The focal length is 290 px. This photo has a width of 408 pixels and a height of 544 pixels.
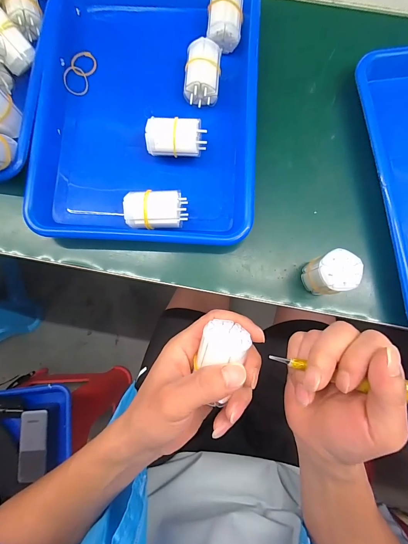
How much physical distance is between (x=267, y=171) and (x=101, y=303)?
2.829ft

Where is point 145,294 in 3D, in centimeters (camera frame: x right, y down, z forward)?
(-21.6, 8.3, 106.0)

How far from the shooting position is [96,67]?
14.32 inches

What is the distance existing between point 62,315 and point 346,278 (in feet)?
3.309

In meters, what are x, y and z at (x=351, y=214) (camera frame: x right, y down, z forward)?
(0.172, -0.067, 0.338)

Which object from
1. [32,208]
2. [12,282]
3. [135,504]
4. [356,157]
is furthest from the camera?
[12,282]

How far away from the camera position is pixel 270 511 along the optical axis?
360 millimetres

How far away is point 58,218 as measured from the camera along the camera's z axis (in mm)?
336

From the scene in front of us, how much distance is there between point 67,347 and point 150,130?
0.924 metres

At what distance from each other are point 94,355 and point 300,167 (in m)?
0.935

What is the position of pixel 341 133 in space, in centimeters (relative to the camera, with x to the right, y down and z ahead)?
(16.8, -16.8, 35.1)

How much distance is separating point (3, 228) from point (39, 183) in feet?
0.222

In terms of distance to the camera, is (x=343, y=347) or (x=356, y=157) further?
(x=356, y=157)

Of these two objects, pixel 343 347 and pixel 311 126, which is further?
pixel 311 126

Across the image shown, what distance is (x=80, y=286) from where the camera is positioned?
1.038 meters

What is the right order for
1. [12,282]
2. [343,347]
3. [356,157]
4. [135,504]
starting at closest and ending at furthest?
[343,347], [135,504], [356,157], [12,282]

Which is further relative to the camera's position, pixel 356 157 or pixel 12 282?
pixel 12 282

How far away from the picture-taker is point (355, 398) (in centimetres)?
21.5

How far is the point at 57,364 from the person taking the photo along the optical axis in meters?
1.010

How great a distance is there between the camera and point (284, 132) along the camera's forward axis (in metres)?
0.351

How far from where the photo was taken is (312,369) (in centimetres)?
20.9

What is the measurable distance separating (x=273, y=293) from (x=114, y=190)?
8.79 inches

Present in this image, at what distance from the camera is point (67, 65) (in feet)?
1.159
